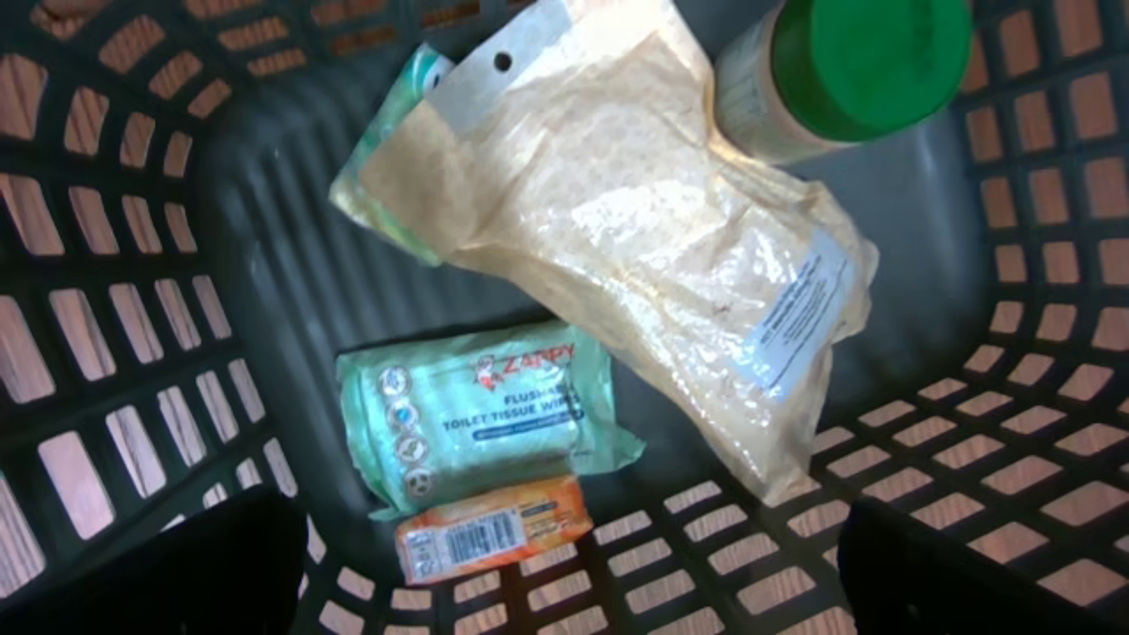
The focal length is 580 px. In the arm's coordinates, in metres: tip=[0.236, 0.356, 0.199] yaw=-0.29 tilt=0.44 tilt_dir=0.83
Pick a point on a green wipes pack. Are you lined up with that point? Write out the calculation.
Green wipes pack: pixel (480, 411)
Going straight down, the gripper lands at: (490, 373)
Offset right in the picture ≈ -0.004 m
Offset up in the picture ≈ -0.017 m
Picture right, in the arm's axes = (cos(yaw), sin(yaw)) = (cos(-0.29), sin(-0.29)) = (0.958, -0.286)
Picture up, in the arm's axes = (-sin(yaw), cos(yaw)) = (0.286, 0.958)
Move = offset right × picture right + offset up × picture up = -0.004 × (0.958, -0.286) + (-0.017) × (0.286, 0.958) = (-0.009, -0.015) m
Target = tip + move = (0.236, 0.356) + (-0.009, -0.015) = (0.227, 0.341) m
Distance to move = √((-0.009)² + (-0.015)²) = 0.017 m
Lined up (within 0.02 m)? 0.017 < 0.02, so yes
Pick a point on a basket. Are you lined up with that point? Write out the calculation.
Basket: pixel (194, 281)
Going straight down, the gripper lands at: (490, 373)
Offset right in the picture ≈ -0.114 m
Offset up in the picture ≈ 0.038 m
Picture right, in the arm's axes = (cos(yaw), sin(yaw)) = (cos(-0.29), sin(-0.29)) = (0.958, -0.286)
Picture up, in the arm's axes = (-sin(yaw), cos(yaw)) = (0.286, 0.958)
Move = offset right × picture right + offset up × picture up = -0.114 × (0.958, -0.286) + 0.038 × (0.286, 0.958) = (-0.098, 0.069) m
Target = tip + move = (0.236, 0.356) + (-0.098, 0.069) = (0.138, 0.425) m
Distance to move = √((-0.098)² + 0.069²) = 0.120 m
Lined up (within 0.02 m)? 0.120 ≥ 0.02, so no
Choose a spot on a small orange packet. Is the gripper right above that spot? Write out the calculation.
Small orange packet: pixel (491, 530)
Going straight down, the gripper lands at: (490, 373)
Offset right in the picture ≈ -0.002 m
Offset up in the picture ≈ -0.058 m
Picture right, in the arm's axes = (cos(yaw), sin(yaw)) = (cos(-0.29), sin(-0.29)) = (0.958, -0.286)
Picture up, in the arm's axes = (-sin(yaw), cos(yaw)) = (0.286, 0.958)
Move = offset right × picture right + offset up × picture up = -0.002 × (0.958, -0.286) + (-0.058) × (0.286, 0.958) = (-0.019, -0.055) m
Target = tip + move = (0.236, 0.356) + (-0.019, -0.055) = (0.217, 0.301) m
Distance to move = √((-0.019)² + (-0.055)²) = 0.058 m
Lined up (within 0.02 m)? 0.058 ≥ 0.02, so no
